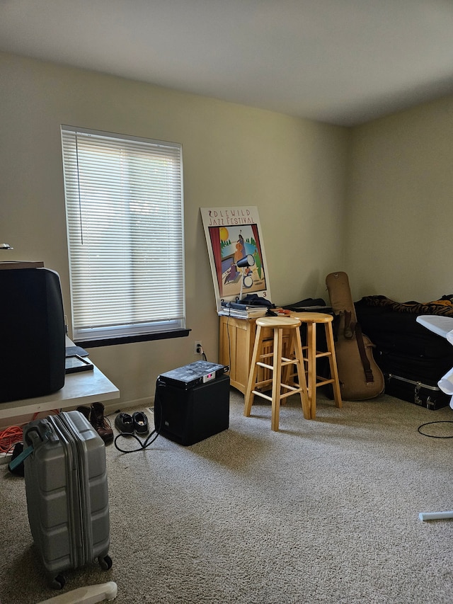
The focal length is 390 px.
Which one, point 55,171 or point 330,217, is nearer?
point 55,171

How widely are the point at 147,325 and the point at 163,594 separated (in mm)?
1968

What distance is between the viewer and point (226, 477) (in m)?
2.10

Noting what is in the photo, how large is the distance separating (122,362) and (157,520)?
1405mm

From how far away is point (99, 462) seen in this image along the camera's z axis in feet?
4.79

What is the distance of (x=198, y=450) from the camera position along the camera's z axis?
93.7 inches

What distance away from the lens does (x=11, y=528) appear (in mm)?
1706

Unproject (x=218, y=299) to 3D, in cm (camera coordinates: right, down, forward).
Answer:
(-7, -2, 334)

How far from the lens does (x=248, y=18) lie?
2.01m

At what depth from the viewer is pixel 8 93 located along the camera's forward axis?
240 centimetres

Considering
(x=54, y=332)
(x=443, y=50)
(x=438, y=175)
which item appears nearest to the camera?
(x=54, y=332)

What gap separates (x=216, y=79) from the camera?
9.12ft

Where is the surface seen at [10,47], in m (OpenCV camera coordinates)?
(-1.28, -1.51, 2.31)

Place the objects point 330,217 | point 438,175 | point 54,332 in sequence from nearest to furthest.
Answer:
point 54,332
point 438,175
point 330,217

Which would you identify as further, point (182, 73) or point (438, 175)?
point (438, 175)

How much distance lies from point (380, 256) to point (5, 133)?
3307 millimetres

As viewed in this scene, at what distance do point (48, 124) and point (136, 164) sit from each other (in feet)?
2.08

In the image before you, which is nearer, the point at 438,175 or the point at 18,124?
the point at 18,124

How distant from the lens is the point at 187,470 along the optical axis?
216 cm

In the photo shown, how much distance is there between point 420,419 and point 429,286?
4.05 ft

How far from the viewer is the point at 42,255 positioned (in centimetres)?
261

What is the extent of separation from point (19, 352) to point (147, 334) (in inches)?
74.2

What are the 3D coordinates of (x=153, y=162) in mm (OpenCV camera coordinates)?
(-559, -1074, 2992)
